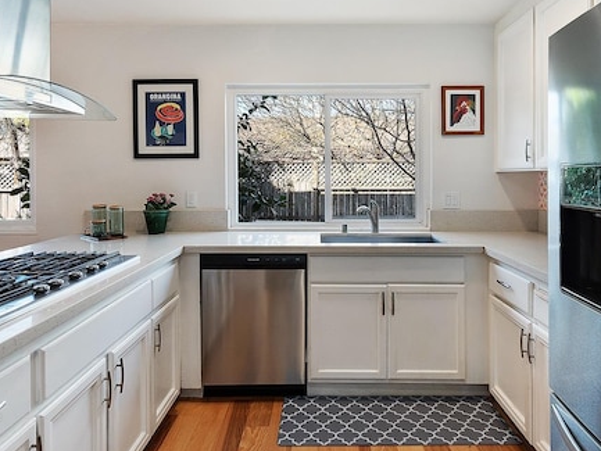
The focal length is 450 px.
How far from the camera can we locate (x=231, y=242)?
2.67m

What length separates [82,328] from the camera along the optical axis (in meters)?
1.44

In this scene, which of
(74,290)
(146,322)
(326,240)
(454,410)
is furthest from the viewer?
(326,240)

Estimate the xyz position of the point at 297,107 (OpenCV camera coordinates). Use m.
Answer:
(-0.02, -0.85, 3.22)

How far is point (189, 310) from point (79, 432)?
114cm

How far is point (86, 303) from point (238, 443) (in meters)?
1.17

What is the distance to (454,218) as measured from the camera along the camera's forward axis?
3.12 meters

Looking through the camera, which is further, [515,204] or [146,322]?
[515,204]

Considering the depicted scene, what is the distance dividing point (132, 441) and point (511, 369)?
174 cm

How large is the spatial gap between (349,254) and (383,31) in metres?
1.59

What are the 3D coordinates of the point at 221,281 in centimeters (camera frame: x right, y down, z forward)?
(-44, 31, 256)

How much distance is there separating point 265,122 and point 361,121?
0.69 metres

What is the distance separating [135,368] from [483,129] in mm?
2569

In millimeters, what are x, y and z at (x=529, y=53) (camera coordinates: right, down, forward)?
(1288, -970, 2491)

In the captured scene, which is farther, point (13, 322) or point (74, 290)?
point (74, 290)

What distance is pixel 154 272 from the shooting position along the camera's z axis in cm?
216

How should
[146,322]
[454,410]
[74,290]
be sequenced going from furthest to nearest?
[454,410]
[146,322]
[74,290]

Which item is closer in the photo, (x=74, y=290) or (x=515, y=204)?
(x=74, y=290)

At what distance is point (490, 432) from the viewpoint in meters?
2.28

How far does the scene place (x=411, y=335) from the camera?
2573mm

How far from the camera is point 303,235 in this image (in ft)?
9.85

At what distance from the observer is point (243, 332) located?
258cm

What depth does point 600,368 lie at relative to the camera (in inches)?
45.1
